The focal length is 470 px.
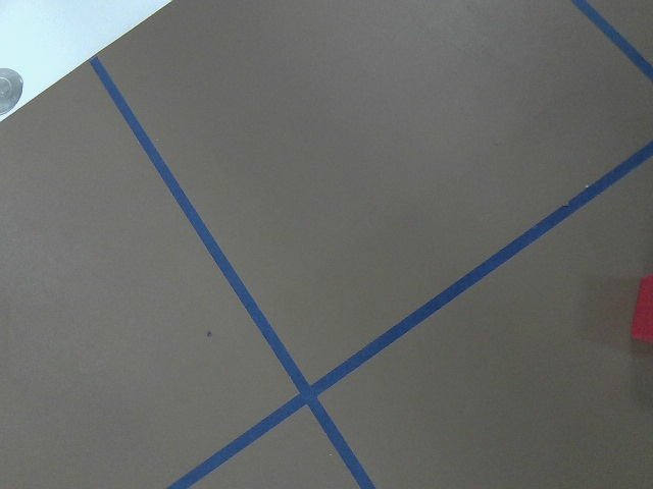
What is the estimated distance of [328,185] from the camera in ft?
1.409

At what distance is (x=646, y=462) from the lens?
0.357 metres

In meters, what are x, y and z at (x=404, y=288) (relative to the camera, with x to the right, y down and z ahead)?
(0.066, 0.036, 0.404)

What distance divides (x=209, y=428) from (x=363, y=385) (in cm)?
13.6

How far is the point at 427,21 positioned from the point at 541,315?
287 mm

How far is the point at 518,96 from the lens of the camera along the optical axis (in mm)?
423

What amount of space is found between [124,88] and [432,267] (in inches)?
13.74

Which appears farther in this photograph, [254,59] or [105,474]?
[254,59]

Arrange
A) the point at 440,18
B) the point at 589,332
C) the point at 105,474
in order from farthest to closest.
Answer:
the point at 440,18 > the point at 105,474 > the point at 589,332

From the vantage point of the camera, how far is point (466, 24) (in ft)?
1.450

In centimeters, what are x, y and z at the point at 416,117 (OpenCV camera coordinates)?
(8.2, -11.7, 43.1)

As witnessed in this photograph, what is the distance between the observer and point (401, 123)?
432mm

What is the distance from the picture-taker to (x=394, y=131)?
1.415 ft

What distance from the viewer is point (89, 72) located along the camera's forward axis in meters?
0.484

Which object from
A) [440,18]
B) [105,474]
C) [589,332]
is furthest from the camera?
[440,18]

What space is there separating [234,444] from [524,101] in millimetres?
391

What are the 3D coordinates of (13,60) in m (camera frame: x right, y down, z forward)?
(-0.375, -0.223, 0.564)

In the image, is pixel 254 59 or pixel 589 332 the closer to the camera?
pixel 589 332

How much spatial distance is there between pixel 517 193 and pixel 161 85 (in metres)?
0.353

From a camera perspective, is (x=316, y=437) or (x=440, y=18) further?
(x=440, y=18)

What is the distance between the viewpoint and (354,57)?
450 millimetres

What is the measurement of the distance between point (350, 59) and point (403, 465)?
1.188 feet

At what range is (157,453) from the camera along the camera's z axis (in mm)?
403
